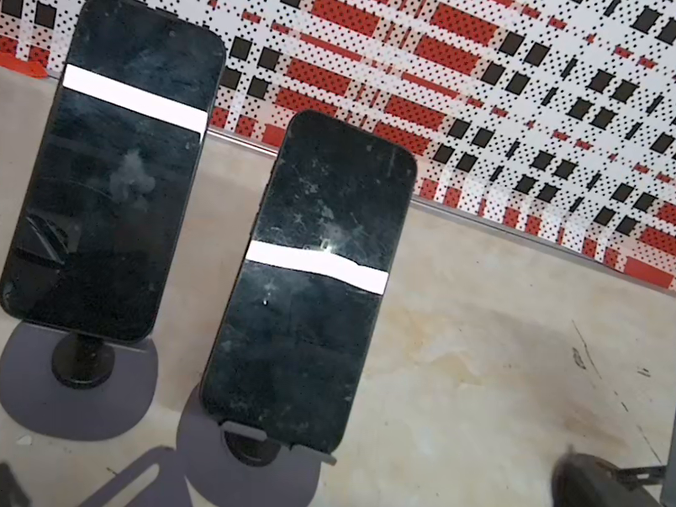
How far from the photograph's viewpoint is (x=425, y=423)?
40.0 cm

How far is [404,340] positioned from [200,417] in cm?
18.0

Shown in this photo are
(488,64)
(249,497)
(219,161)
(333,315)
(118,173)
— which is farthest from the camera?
(488,64)

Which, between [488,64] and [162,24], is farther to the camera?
[488,64]

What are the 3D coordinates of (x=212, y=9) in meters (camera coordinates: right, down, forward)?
(-0.124, -0.225, 0.526)

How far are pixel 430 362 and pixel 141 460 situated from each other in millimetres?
298

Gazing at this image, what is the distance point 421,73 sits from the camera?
59.1 centimetres

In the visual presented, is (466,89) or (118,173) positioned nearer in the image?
(118,173)

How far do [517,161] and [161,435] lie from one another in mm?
510

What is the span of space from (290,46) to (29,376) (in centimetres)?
38.6

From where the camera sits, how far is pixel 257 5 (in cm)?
52.7

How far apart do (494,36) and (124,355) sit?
0.454 meters

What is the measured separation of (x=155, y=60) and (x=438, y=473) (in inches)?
11.13

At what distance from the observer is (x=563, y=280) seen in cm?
62.8

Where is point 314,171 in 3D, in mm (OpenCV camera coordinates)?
(-12, -39, 281)

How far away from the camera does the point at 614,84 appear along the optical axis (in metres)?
0.617

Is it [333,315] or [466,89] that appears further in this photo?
[466,89]

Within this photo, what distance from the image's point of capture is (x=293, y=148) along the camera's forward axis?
279 millimetres

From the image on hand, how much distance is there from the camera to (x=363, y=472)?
0.352 metres

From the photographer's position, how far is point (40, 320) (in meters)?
0.252

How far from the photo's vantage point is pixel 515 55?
586 mm

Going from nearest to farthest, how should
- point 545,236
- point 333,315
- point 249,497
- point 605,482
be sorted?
point 605,482, point 333,315, point 249,497, point 545,236

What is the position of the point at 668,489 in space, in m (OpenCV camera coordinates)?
(0.179, 0.118, 0.350)
